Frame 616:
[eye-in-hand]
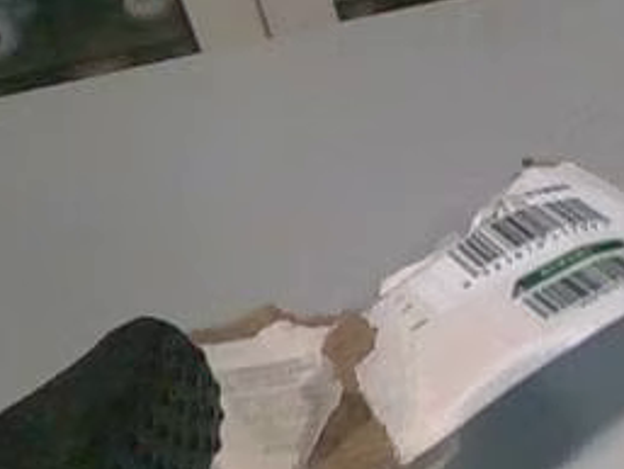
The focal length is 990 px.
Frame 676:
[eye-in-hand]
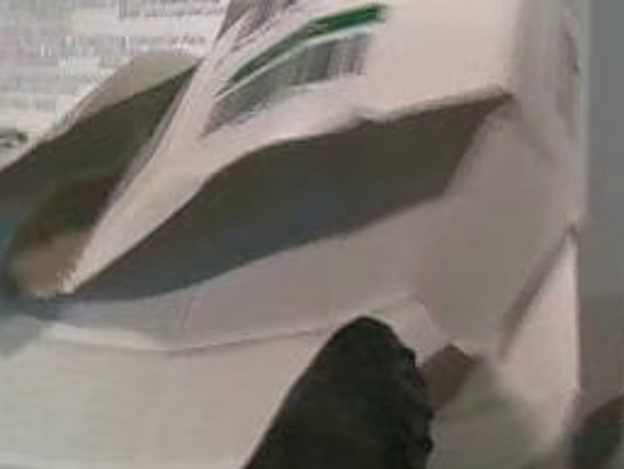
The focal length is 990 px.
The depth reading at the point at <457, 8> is 124 mm.
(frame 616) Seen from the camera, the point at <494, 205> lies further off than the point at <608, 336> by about 28 mm.
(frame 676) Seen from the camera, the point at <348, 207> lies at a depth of 149 mm.
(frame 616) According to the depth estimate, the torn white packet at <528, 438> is 168 mm from the camera.
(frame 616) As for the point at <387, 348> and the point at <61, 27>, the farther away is the point at <61, 27>.
